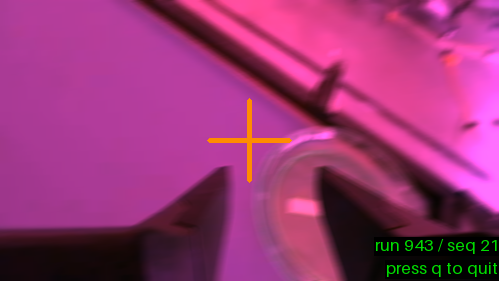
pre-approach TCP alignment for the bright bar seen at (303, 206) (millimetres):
right 37 and down 76
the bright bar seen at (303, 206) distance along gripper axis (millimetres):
91
